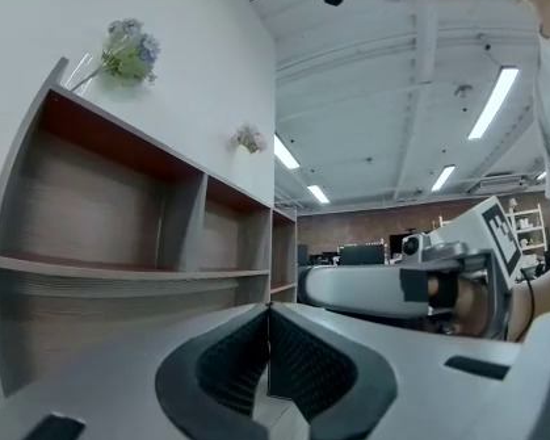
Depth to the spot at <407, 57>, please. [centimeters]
130.2 centimeters
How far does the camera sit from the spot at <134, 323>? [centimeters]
32.8 centimeters
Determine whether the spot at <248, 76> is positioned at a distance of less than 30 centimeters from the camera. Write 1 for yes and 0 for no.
0
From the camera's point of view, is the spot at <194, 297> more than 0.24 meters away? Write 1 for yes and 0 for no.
1
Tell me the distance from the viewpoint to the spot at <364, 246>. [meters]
2.496 meters
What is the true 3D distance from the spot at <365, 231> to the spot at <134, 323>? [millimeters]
4987 millimeters
